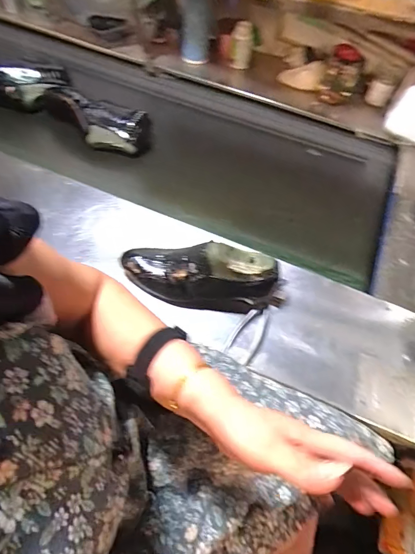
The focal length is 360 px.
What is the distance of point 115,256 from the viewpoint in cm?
66.2

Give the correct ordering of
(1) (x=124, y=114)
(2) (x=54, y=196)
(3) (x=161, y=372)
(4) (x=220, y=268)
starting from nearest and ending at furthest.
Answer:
(3) (x=161, y=372) < (4) (x=220, y=268) < (2) (x=54, y=196) < (1) (x=124, y=114)

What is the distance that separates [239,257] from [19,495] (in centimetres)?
42.9

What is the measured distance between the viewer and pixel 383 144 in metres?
0.941

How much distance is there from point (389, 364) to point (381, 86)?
0.803m

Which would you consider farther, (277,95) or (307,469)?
(277,95)

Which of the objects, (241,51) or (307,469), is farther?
(241,51)

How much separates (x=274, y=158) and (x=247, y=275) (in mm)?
436

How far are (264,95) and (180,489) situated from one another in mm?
948

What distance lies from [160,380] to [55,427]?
0.374 ft

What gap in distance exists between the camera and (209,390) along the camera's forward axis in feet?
1.077

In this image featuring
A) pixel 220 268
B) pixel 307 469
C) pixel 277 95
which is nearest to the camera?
pixel 307 469

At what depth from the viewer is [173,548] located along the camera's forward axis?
0.417 m

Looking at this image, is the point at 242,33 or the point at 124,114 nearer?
the point at 124,114

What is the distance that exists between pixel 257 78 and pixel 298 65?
0.148 meters

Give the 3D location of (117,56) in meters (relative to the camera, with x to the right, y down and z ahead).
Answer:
(-0.249, -0.612, 0.995)

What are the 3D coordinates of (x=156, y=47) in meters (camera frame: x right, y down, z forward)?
(-0.146, -0.666, 1.040)

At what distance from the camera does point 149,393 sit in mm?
365

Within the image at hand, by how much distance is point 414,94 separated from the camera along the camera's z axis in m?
0.832

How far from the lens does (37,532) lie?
9.42 inches

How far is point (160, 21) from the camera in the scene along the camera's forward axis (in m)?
0.960

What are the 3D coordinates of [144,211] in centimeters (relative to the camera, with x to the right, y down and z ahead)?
(-12.5, -13.0, 71.5)

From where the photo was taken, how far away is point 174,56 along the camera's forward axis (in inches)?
39.67
